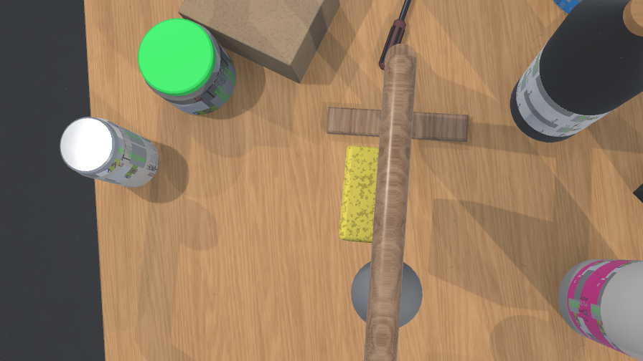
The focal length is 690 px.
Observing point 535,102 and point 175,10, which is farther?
point 175,10

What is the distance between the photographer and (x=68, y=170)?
157.5cm

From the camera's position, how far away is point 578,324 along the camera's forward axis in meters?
0.704

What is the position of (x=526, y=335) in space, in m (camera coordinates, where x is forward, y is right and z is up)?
(0.761, 0.226, -0.171)

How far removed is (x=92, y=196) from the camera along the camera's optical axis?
1.563 m

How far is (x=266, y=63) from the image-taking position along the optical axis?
2.593ft

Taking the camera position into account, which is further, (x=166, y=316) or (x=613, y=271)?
(x=166, y=316)

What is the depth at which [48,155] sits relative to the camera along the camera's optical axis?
158.4cm

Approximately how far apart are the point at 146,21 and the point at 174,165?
0.181 meters

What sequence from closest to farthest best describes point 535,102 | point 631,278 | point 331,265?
point 631,278 → point 535,102 → point 331,265

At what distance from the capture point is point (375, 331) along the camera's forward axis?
0.496 meters

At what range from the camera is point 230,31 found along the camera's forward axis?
745mm

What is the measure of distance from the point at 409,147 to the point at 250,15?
31.3 centimetres

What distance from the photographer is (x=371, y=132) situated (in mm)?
789

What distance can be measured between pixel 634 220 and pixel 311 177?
1.188 feet

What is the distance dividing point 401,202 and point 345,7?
38.6 cm

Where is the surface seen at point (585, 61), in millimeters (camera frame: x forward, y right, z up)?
(539, 206, 93)
